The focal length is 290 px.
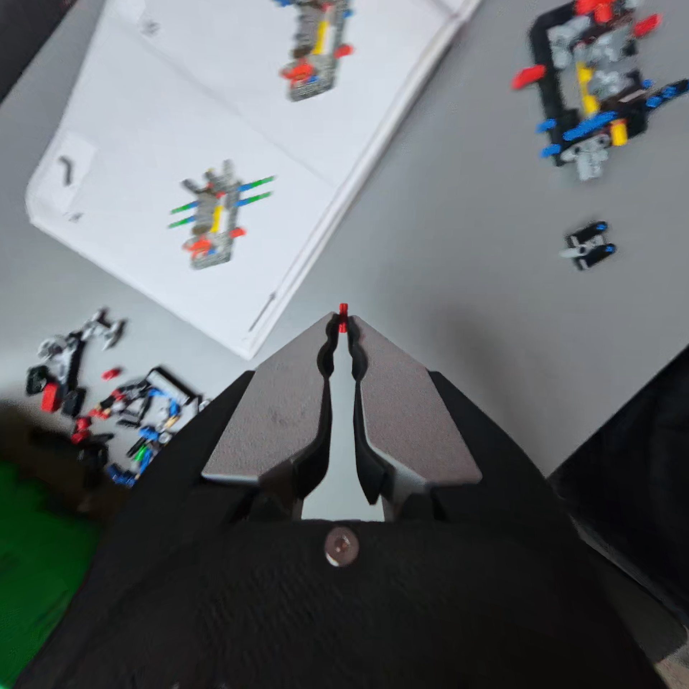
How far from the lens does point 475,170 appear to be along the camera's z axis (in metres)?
0.204

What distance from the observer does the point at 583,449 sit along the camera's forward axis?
341mm

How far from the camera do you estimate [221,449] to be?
70 millimetres

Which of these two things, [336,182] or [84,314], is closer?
[336,182]

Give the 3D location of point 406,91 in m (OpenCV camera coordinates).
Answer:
(0.039, -0.159, 0.182)

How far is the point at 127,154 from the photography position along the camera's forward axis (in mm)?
204

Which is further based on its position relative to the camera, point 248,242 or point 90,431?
point 90,431

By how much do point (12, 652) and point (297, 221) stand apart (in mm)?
308

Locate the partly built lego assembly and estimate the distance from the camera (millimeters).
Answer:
(593, 85), 176 millimeters

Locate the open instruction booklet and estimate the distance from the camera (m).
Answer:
(238, 122), 0.198 m

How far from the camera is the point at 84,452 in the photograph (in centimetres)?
22.7

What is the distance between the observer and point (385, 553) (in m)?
0.049

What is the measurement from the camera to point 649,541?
301 mm

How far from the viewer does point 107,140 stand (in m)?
0.202

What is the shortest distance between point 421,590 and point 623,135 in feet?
0.879

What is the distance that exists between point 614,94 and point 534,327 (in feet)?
0.472

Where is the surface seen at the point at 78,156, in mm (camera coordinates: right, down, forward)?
(-188, -133, 204)

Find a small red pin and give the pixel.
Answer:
(342, 317)

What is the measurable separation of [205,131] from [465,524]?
261 millimetres
